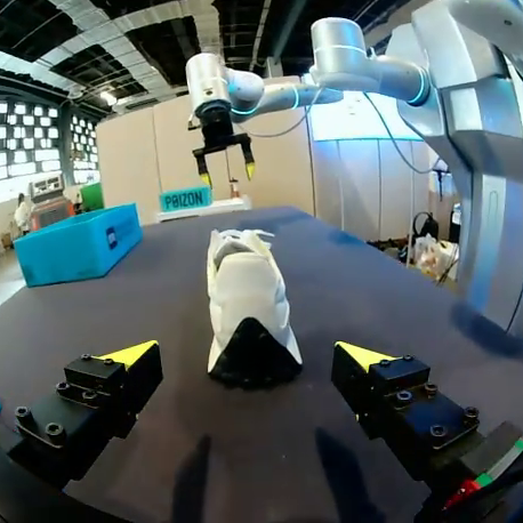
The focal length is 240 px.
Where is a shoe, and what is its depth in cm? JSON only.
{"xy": [254, 352], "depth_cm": 18.5}
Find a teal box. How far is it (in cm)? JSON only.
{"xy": [79, 248], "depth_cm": 47.1}
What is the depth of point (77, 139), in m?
4.93
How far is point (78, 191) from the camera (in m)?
4.45
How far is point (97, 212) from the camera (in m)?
0.77
